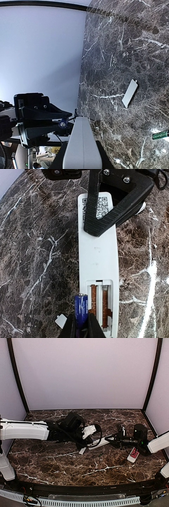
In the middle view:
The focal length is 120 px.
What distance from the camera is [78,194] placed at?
331 millimetres

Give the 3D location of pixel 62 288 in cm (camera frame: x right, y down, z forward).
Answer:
(-4.4, 7.2, 23.7)

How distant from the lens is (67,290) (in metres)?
0.235

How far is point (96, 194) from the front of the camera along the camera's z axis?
0.336 feet

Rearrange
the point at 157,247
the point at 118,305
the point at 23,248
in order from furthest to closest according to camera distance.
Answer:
the point at 23,248 > the point at 157,247 > the point at 118,305

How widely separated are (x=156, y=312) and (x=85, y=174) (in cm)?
45.9

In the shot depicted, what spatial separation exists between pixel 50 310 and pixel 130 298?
162 millimetres

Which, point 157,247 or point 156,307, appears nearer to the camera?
point 156,307

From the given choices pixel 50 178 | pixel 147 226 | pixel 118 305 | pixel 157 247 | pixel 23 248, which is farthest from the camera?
pixel 23 248

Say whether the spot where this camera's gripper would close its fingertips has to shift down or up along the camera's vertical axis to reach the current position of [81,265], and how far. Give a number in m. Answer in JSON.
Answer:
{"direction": "up", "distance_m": 0.044}

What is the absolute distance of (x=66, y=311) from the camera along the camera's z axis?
0.717ft

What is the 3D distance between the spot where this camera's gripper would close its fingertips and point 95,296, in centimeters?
2.3

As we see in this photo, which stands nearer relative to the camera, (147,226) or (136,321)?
(136,321)

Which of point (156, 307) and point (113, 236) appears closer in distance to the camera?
point (113, 236)

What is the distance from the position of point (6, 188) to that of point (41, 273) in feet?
1.719

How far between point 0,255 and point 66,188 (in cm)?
29.4

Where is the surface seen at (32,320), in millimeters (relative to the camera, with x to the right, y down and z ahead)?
(-111, 147, 219)

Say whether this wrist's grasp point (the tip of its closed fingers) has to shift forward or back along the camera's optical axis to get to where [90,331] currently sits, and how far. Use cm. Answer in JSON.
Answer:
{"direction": "back", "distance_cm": 2.7}

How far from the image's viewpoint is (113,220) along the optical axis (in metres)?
0.101

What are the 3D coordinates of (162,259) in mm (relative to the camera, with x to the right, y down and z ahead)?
(170, 12, 224)

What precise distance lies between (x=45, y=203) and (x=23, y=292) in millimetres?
263

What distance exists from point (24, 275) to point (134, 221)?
294 mm

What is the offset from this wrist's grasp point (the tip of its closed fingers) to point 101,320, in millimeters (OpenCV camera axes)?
(18, 8, 7)

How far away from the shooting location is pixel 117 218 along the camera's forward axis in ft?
0.328

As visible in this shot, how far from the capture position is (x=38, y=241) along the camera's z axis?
0.291 metres

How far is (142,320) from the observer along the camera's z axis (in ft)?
0.618

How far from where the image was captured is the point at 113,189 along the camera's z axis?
4.52 inches
